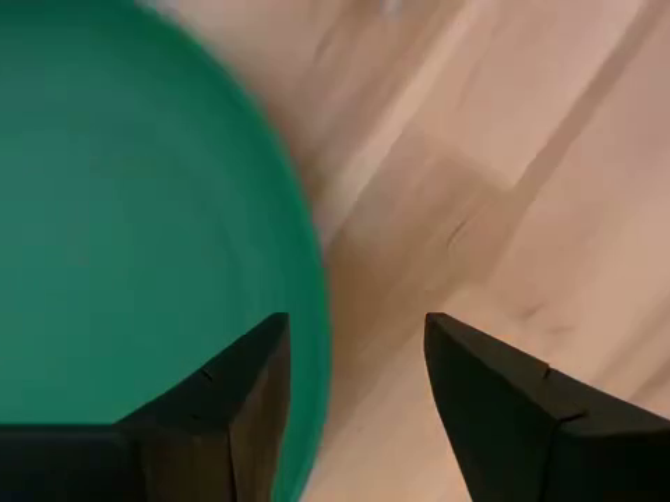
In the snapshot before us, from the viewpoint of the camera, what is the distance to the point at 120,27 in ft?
0.566

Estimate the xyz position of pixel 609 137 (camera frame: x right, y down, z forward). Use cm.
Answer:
(10.2, -4.2, 17.2)

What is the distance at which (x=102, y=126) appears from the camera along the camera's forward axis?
17.7 centimetres

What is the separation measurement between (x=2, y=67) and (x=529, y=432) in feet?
0.722

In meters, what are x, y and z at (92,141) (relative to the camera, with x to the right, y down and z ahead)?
(-0.098, -0.044, 0.178)

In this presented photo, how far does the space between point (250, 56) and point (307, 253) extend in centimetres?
8.4

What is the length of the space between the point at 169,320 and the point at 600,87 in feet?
0.619

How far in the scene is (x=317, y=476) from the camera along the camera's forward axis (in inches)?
7.30

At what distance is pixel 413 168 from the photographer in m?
0.179

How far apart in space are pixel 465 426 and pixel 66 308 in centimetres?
16.8

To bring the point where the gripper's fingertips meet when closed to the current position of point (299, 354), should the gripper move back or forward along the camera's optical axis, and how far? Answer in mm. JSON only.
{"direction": "forward", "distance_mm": 68}

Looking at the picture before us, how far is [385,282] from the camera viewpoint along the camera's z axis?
0.181 metres

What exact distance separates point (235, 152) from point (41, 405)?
5.35 inches

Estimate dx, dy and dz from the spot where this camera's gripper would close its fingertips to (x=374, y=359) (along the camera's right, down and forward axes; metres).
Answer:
(0.010, 0.023, 0.072)

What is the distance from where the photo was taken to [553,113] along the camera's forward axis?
0.173m

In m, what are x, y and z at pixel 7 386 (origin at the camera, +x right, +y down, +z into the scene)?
(-0.141, 0.058, 0.186)

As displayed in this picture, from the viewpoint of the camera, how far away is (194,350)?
0.181 metres

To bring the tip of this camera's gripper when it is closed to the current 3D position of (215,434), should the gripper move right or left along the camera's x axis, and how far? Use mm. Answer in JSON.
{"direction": "left", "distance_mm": 20}

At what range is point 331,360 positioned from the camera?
18.3cm

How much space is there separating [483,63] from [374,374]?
0.129 meters

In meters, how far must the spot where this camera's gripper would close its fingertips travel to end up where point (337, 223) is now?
0.079

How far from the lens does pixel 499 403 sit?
7.3 cm
